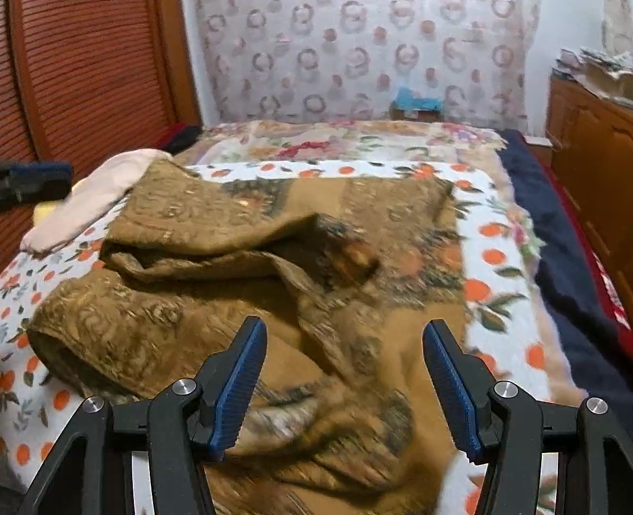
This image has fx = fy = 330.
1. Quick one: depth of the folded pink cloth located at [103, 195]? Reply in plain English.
0.447 metres.
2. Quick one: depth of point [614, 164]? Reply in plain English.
0.950 metres.
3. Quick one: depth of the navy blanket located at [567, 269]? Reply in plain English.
0.558 metres.
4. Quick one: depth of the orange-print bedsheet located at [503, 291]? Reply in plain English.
0.226 metres.
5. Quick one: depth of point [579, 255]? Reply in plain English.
0.583 metres.
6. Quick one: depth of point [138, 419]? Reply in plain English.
0.069 metres.
